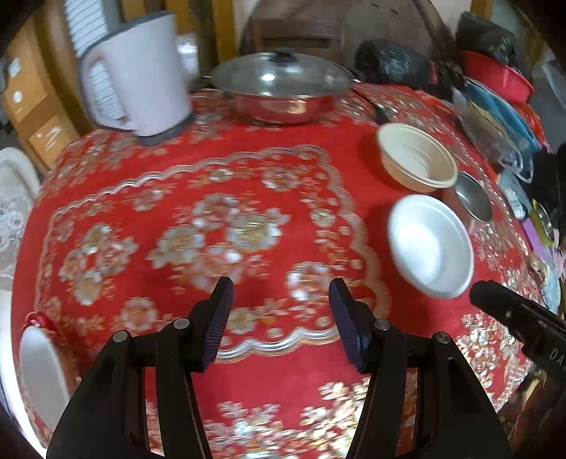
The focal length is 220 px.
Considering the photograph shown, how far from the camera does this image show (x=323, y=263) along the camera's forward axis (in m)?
0.238

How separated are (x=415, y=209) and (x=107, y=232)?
0.423 meters

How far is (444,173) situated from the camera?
0.275 m

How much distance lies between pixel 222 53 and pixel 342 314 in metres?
0.979

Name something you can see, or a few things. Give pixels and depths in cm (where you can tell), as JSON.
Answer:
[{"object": "small steel bowl", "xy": [472, 201]}, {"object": "white kettle", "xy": [136, 76], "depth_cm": 22.0}, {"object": "red basin", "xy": [499, 76]}, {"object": "lidded steel pan", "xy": [279, 88], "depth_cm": 39.6}, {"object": "red plate", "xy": [35, 320]}, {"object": "white plate", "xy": [39, 367]}]

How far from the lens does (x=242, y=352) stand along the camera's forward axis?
0.190 meters

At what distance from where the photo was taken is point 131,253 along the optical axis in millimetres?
236

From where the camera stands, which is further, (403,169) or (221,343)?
(403,169)

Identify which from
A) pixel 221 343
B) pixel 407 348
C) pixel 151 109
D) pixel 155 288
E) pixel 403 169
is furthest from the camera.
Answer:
pixel 151 109

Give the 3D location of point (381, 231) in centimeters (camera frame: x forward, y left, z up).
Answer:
(25.8, -12.9, 0.0)

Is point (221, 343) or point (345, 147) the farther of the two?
point (345, 147)

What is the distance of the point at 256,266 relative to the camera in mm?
234

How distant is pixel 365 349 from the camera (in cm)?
6.8

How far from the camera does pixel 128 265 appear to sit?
22.8 cm

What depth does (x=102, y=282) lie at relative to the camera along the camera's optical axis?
21.3 cm

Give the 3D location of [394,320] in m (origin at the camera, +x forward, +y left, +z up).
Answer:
(0.205, -0.127, -0.099)

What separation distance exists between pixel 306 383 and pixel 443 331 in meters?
0.179

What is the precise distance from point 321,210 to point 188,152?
0.769 ft
